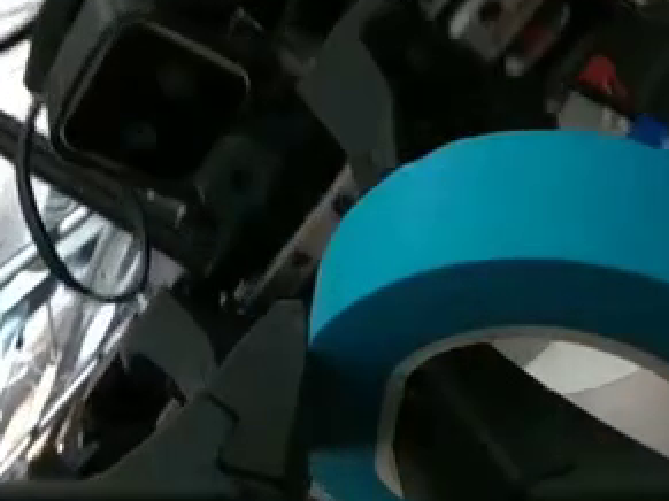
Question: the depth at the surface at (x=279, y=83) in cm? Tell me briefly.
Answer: The camera is 20.6 centimeters from the surface at (x=279, y=83).

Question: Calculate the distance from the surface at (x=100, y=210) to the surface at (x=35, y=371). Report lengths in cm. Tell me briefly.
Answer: 460.2 centimeters

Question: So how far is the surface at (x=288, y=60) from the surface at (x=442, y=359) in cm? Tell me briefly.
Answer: Estimated: 14.1 centimeters.

